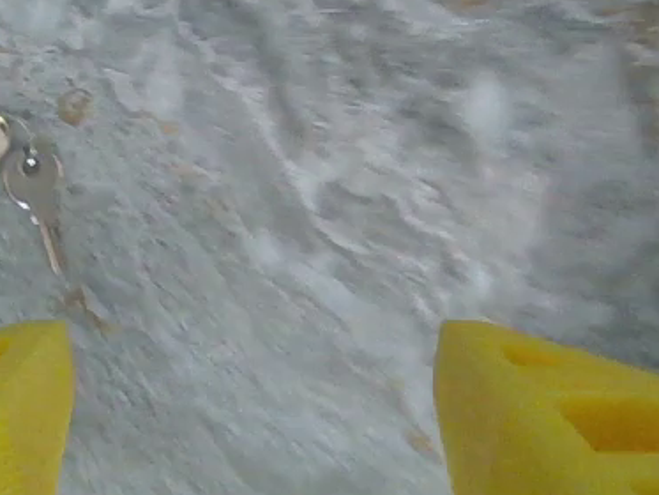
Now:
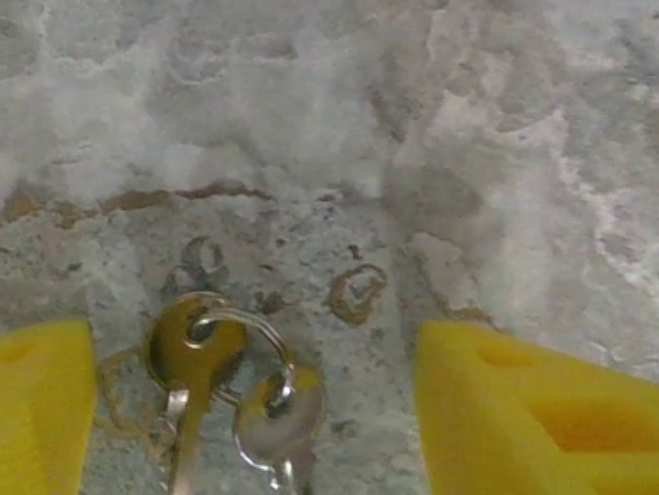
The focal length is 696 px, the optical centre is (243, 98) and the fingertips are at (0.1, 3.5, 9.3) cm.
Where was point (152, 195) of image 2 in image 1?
out of view
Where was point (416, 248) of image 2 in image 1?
[105, 77]
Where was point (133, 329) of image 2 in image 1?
out of view
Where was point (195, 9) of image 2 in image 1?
out of view
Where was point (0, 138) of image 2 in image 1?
out of view
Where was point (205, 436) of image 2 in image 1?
out of view
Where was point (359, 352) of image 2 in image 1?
[79, 142]
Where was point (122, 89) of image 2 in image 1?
out of view
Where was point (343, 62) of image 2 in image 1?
out of view
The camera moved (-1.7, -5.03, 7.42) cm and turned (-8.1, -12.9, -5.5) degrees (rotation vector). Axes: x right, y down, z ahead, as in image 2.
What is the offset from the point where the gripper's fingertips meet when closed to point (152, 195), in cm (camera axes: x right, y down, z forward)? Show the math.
In image 1: out of view, so can't triangulate
Estimated depth ≈ 9.2 cm
Right of the camera = (x − centre x) × depth ÷ focal length = (152 − 243) × 9.2 ÷ 696 = -1.2 cm
Down from the camera = (y − centre y) × depth ÷ focal length = (195 − 98) × 9.2 ÷ 696 = 1.3 cm
Offset = (right, down, depth) − fingertips = (-1.2, 1.3, 9.2) − (0.1, 3.5, 9.3) = (-1.3, -2.2, -0.1) cm
Is that point where the fingertips would close? no
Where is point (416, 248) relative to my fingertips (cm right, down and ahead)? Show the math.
In image 1: (105, 77)
Lens distortion: small
Corrected for the turn = (105, 77) rotated by (8.1, 12.9, 5.5) degrees = (270, -27)
Shift in y = -27 − 248 = -275 px
Pixels from centre = -27 − 98 = -125 px
Depth = (focal length × move down − pixels from centre × move ahead) ÷ shift = (696 × (-5.03) − (-125) × 7.42) ÷ (-275) = (-3500.88 − (-927.5)) ÷ (-275) = -2573.38 ÷ (-275) = 9.4 cm
Right of the camera = (x − centre x) × depth ÷ focal length = (416 − 243) × 9.4 ÷ 696 = 2.3 cm
Down from the camera = (y − centre y) × depth ÷ focal length = (248 − 98) × 9.4 ÷ 696 = 2.0 cm
Offset = (right, down, depth) − fingertips = (2.3, 2.0, 9.4) − (0.1, 3.5, 9.3) = (2.2, -1.5, 0.1) cm
Is that point where the fingertips would close? maybe
